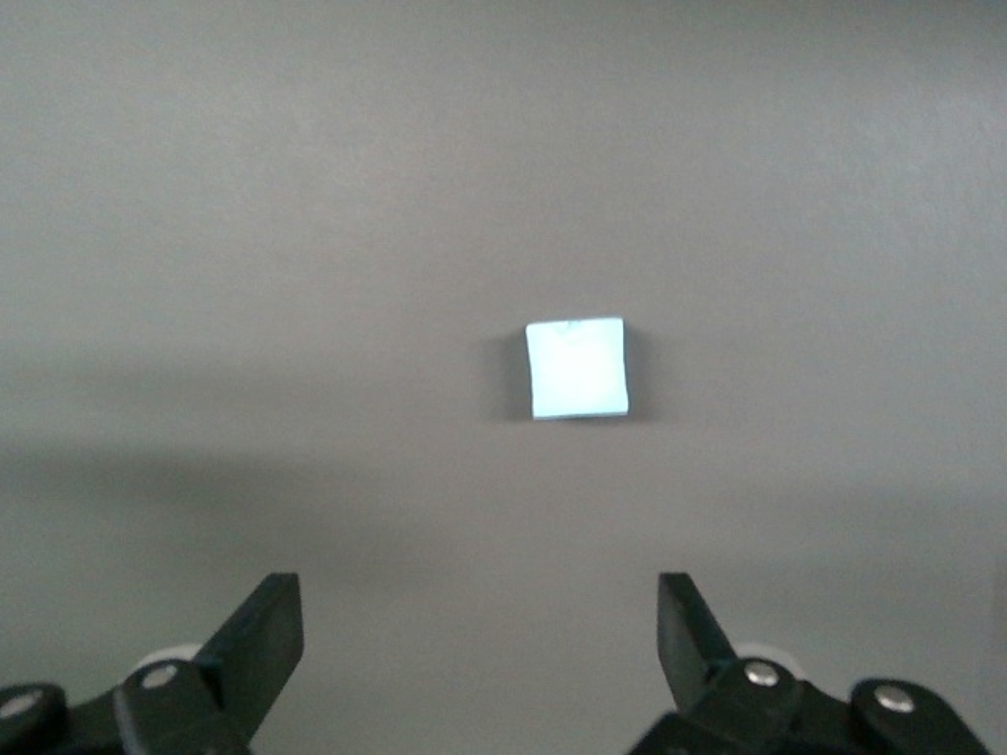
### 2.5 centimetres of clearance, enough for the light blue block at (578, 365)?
No

